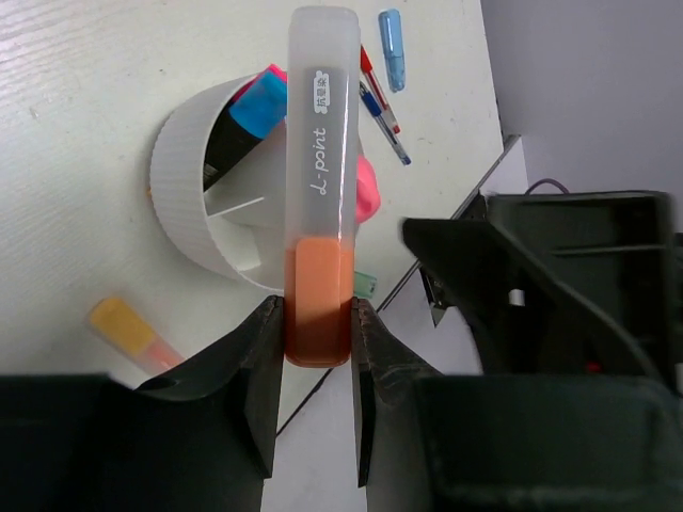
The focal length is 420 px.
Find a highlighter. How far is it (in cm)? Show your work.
Position in the image: (323, 72)
Edge pixels: (286, 186), (355, 187)
Apparent size = √((355 − 286)² + (187 − 186)²) = 69 px
True size ≈ 2.3 cm
Distance = focal length × true size / apparent size = 420 × 2.3 / 69 = 14.0 cm
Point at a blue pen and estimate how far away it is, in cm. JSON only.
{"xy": [374, 107], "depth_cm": 46.8}
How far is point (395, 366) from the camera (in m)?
0.085
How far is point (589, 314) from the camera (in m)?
0.167
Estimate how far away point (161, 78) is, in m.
0.302
